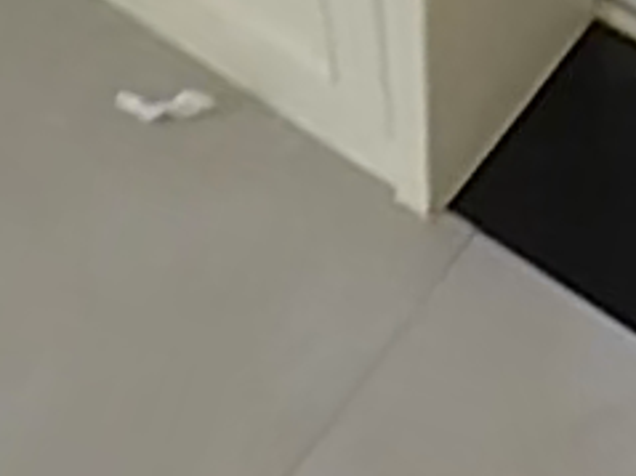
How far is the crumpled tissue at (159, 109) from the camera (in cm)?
142.0
